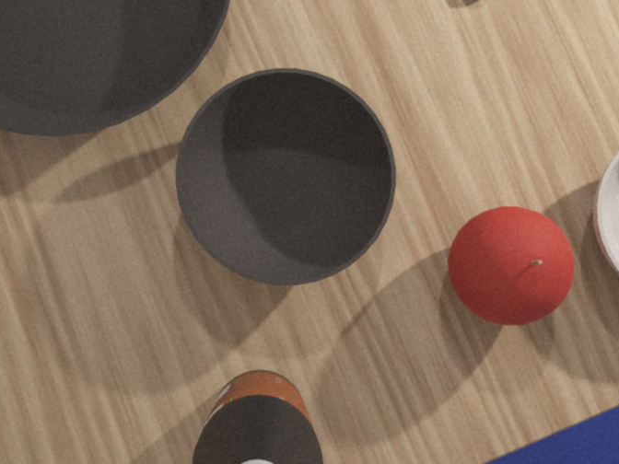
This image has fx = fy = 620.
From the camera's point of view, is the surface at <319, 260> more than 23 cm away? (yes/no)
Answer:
Yes
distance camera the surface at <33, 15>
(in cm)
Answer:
44.3 cm
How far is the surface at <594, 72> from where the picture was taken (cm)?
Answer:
47.4 cm
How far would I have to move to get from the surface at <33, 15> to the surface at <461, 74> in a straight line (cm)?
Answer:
31.9 cm
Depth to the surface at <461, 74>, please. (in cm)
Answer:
46.6 cm
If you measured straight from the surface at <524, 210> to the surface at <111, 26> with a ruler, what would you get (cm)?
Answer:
31.8 cm
